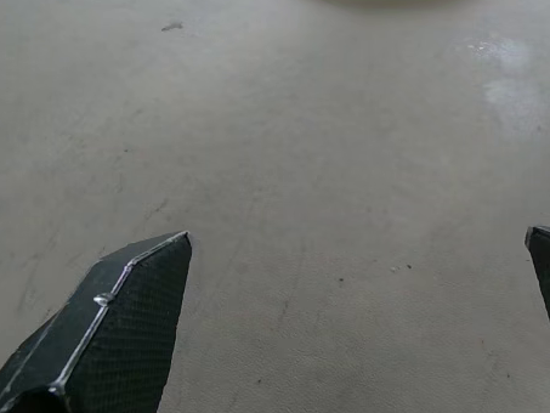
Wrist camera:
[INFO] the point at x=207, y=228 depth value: 14.1 cm.
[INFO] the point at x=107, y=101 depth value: 17.7 cm.
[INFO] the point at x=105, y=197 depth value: 15.0 cm.
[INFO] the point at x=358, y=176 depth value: 15.0 cm.
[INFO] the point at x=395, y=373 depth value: 11.2 cm.
